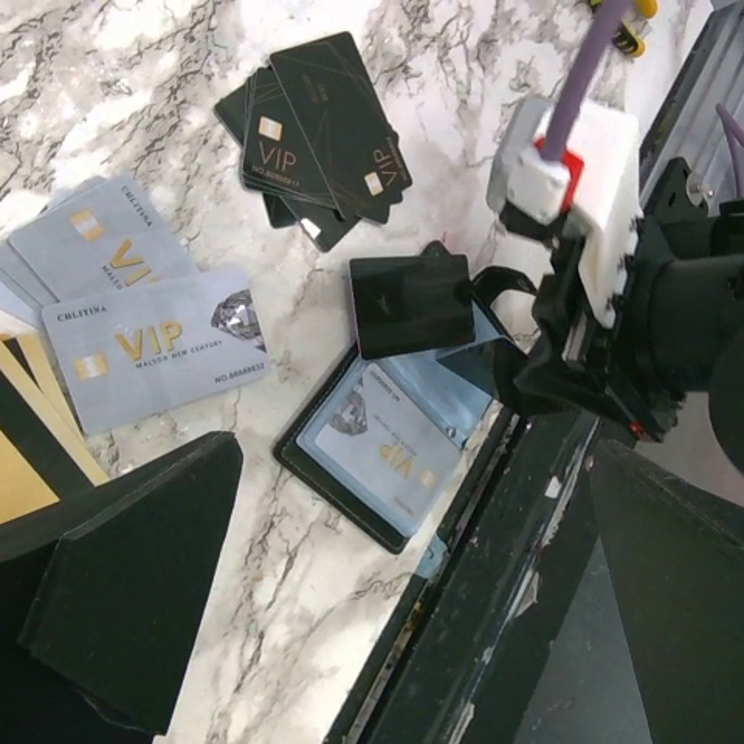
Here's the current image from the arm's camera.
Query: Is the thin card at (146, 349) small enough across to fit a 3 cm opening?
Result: No
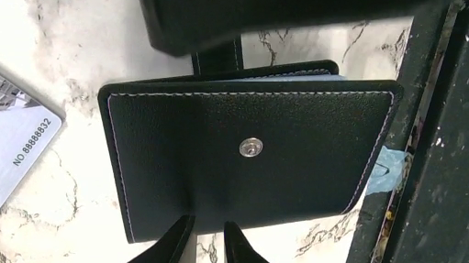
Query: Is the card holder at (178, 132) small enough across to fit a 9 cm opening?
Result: Yes
